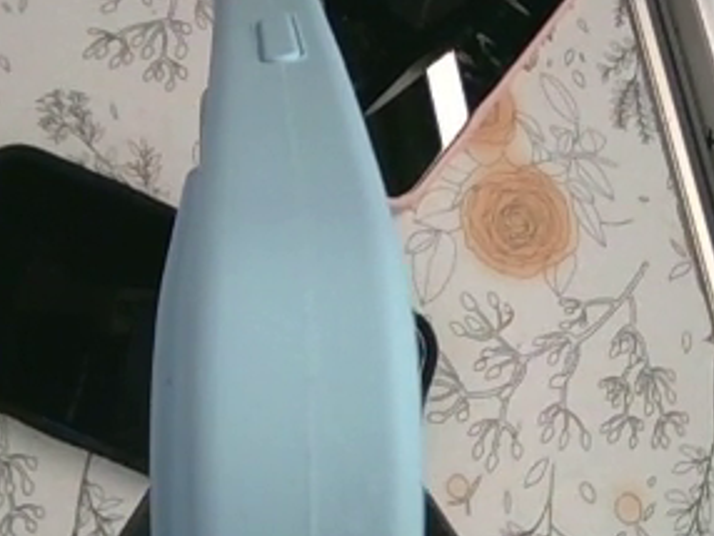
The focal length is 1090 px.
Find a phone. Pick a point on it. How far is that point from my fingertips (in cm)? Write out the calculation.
Where the fingertips would meet: at (287, 532), depth: about 9.5 cm
Phone: at (23, 330), depth: about 31.2 cm
Forward = object depth - fingertip depth = 31.2 - 9.5 = 21.7 cm
Right of the fingertips: about -7.2 cm
Down from the fingertips: about 2.0 cm
Distance = sqrt(forward^2 + right^2 + down^2) = sqrt(21.7^2 + (-7.2)^2 + 2.0^2) = 23.0 cm
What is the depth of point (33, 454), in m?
0.312
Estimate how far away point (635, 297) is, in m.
0.358
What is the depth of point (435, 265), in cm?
35.0
